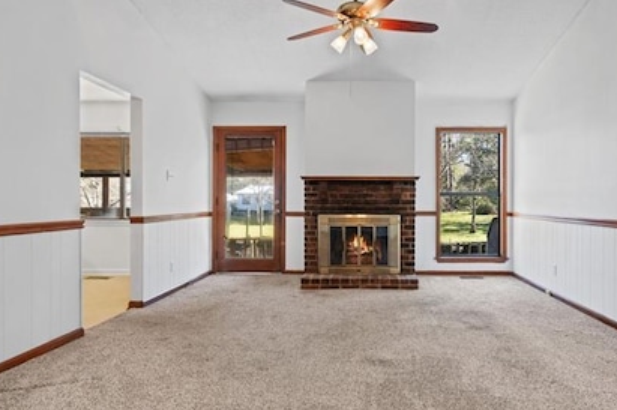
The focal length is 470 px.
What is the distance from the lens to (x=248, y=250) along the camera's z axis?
697 cm

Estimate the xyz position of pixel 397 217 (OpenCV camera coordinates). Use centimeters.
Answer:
(111, 15, 575)

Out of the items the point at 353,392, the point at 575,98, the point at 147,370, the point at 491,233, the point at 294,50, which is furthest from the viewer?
the point at 491,233

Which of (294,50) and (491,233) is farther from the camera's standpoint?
(491,233)

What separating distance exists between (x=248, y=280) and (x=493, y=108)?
409 cm

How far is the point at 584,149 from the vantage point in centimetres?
407

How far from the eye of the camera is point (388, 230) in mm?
5782

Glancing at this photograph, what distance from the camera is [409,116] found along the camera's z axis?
5.86 meters

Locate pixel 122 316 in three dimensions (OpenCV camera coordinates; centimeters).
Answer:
(-163, 99, 440)

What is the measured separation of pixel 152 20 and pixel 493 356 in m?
4.27

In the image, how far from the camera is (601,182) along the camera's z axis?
12.4 feet

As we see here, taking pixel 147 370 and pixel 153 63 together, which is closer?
pixel 147 370

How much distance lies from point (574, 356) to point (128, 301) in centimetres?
425

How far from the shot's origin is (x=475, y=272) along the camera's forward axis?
6399 millimetres

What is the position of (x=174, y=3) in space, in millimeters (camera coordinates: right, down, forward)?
(-1191, -1829, 4562)

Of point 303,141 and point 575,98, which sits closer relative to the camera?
point 575,98

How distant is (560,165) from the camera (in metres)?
4.66

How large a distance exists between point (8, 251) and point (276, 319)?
1.96m

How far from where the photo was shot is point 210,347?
330 centimetres

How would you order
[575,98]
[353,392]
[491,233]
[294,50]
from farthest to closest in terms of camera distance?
1. [491,233]
2. [294,50]
3. [575,98]
4. [353,392]

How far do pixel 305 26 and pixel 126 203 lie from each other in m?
3.99

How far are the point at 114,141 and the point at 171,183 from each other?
2258 mm

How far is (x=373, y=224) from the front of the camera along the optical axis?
578 centimetres
